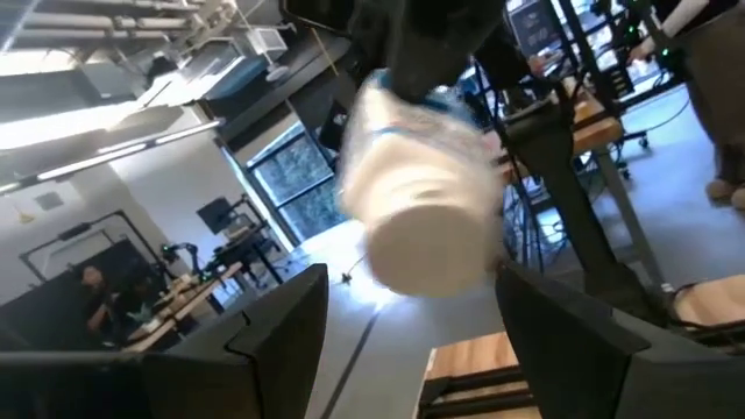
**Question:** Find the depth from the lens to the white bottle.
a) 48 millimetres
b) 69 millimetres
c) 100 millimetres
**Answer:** c

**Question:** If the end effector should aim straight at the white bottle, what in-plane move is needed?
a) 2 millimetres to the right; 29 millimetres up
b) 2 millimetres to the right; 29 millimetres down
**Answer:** a

